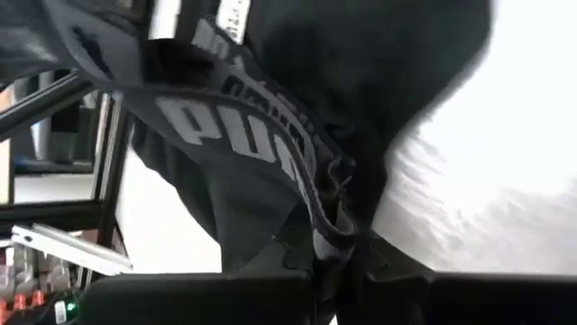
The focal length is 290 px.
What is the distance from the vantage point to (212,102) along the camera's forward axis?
103 millimetres

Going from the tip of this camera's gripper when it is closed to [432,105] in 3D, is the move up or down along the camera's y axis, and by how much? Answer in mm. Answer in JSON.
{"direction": "up", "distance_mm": 41}

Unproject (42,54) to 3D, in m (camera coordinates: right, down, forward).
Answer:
(-0.110, -0.049, 0.129)

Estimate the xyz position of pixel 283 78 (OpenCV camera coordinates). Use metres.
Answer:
(-0.003, -0.047, 0.161)

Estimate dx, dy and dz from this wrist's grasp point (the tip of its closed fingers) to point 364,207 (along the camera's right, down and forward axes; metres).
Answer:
(0.023, 0.001, 0.022)

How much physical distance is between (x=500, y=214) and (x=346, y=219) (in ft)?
0.181

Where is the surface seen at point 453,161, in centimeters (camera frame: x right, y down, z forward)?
(6.2, -0.1, 10.9)

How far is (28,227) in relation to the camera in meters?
0.352

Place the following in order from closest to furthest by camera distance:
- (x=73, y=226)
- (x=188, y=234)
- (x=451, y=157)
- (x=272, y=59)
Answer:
1. (x=451, y=157)
2. (x=272, y=59)
3. (x=188, y=234)
4. (x=73, y=226)

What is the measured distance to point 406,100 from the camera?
0.392ft

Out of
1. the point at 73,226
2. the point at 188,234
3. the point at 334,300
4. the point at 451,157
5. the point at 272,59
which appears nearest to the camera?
the point at 334,300

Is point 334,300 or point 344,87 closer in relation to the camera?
point 334,300

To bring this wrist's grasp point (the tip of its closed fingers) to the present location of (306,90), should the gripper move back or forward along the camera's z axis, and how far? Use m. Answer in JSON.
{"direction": "forward", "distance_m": 0.042}

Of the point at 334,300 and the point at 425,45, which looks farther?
the point at 425,45

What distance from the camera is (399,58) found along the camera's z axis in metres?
0.118

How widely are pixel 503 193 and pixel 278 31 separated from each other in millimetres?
132

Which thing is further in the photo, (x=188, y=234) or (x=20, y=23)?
(x=188, y=234)

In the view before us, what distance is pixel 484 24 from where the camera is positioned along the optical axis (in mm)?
101

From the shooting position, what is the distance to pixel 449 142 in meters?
0.110

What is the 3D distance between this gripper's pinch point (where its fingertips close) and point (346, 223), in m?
0.023

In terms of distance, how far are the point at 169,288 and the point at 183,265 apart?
0.863ft

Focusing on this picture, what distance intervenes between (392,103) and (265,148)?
0.057 m

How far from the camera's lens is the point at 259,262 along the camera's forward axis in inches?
2.44

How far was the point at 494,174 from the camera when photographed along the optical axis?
0.328 ft

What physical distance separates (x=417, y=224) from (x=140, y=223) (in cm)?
33.2

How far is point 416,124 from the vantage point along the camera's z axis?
0.118 meters

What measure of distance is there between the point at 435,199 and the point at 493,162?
0.024m
